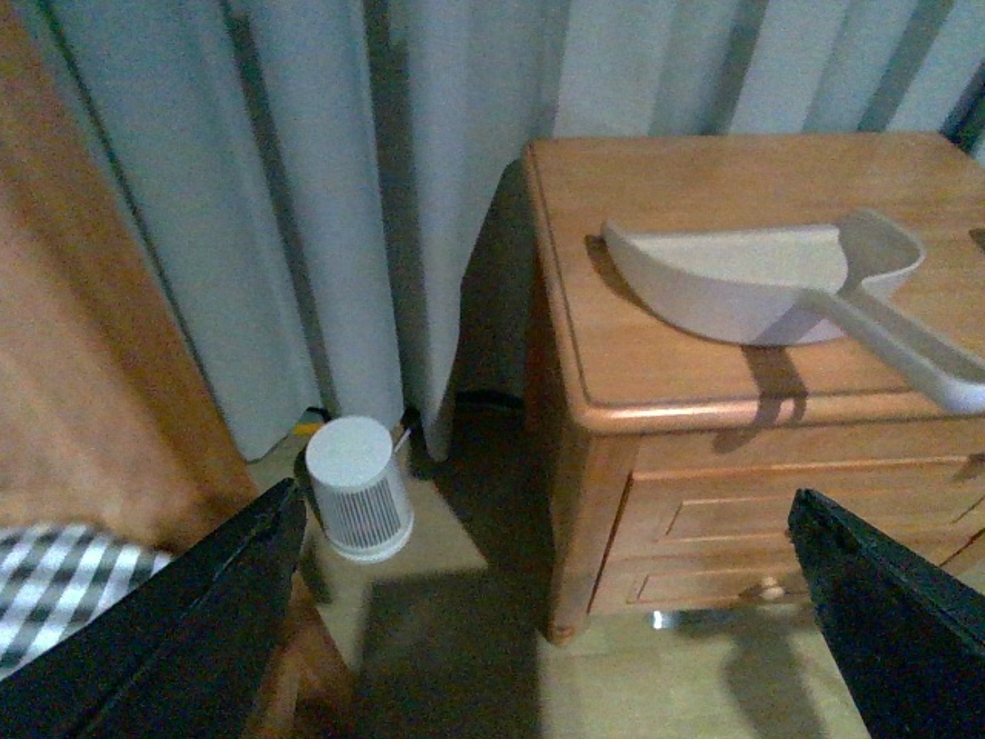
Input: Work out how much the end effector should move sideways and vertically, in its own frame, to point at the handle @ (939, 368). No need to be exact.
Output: Right: 23 centimetres; down: 9 centimetres
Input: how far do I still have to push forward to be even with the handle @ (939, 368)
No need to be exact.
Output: 20 centimetres
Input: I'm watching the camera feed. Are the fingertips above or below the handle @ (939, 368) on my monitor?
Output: Below
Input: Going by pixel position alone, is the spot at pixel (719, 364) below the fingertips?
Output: No
